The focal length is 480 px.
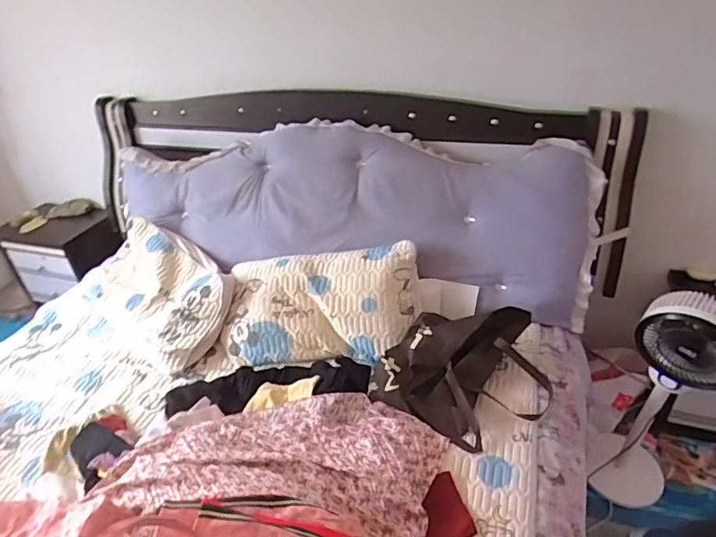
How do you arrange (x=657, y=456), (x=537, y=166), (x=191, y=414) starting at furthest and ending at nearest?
(x=657, y=456), (x=537, y=166), (x=191, y=414)

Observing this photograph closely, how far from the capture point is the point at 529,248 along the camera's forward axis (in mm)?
1464

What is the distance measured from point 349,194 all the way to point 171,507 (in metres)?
0.973

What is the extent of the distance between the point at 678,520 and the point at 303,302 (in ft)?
4.070

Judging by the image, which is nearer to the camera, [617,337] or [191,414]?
[191,414]

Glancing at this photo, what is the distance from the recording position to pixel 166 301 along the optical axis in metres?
1.589

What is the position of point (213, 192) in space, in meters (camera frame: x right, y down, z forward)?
(-0.528, -0.277, 1.757)

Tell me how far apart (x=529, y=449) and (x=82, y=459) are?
3.394ft

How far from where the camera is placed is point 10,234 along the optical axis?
85.67 inches

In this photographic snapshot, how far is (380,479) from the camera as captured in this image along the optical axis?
103.3 centimetres

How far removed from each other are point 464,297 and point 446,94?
0.662 metres

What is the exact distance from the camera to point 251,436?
1123 millimetres

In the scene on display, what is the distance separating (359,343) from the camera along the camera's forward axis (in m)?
1.375

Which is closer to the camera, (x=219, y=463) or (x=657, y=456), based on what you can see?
(x=219, y=463)

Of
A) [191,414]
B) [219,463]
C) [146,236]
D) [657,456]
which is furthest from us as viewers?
[146,236]

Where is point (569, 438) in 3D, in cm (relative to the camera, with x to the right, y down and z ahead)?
(50.5, 40.5, 114.9)

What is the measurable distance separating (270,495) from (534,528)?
1.752ft

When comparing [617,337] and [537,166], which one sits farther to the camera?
[617,337]

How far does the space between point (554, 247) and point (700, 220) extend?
440 millimetres

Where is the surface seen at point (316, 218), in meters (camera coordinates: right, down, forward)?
(-0.136, -0.164, 1.567)

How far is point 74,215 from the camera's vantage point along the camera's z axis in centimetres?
224.2

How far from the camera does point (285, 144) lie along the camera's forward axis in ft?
5.422

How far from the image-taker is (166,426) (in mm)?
1119
